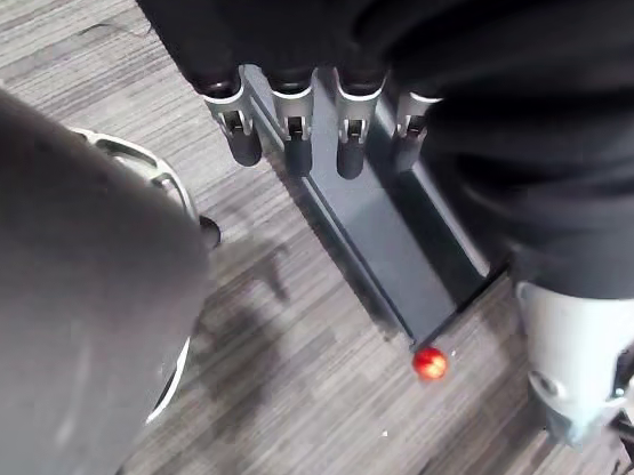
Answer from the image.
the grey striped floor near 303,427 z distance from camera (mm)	597
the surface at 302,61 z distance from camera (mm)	86
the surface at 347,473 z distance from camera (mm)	609
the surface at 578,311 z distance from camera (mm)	83
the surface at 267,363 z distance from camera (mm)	591
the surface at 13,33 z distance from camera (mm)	531
